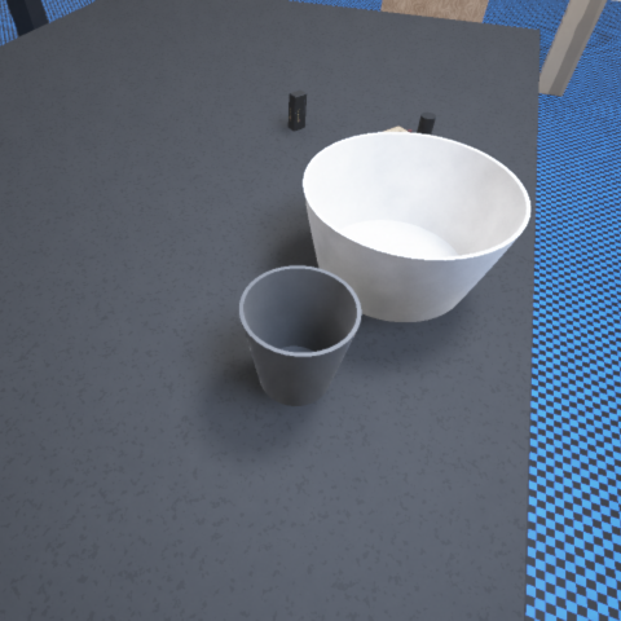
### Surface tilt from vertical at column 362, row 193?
13°

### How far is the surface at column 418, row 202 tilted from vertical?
13°

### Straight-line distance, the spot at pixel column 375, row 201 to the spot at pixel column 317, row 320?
20 cm

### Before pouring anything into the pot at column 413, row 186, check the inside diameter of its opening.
19 cm

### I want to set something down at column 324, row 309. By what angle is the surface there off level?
81°

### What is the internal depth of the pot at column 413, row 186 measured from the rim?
9 cm

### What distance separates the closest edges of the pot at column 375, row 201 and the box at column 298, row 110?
21 cm

